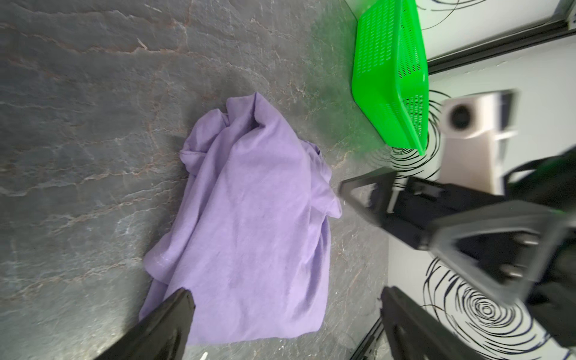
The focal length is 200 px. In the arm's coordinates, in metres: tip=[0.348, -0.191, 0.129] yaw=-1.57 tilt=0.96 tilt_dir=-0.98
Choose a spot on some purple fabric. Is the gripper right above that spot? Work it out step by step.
Purple fabric: at (244, 246)
Where the gripper would land: (200, 256)
Offset right in the picture ~ 0.039 m
Offset up in the picture ~ -0.002 m
Picture right, in the arm's axes = (cos(yaw), sin(yaw)) = (cos(-1.57), sin(-1.57)) = (0.001, -1.000)
Picture up, in the arm's axes = (-sin(yaw), cos(yaw)) = (1.000, 0.001)
Move = offset right * picture right + offset up * picture up = 0.039 * (0.001, -1.000) + (-0.002) * (1.000, 0.001) = (-0.002, -0.039) m
New position = tip + move = (0.348, -0.191) + (-0.002, -0.039) = (0.346, -0.230) m
Distance to move = sqrt((-0.002)**2 + (-0.039)**2) = 0.039 m
Lined up (within 0.02 m)? 0.039 >= 0.02, so no
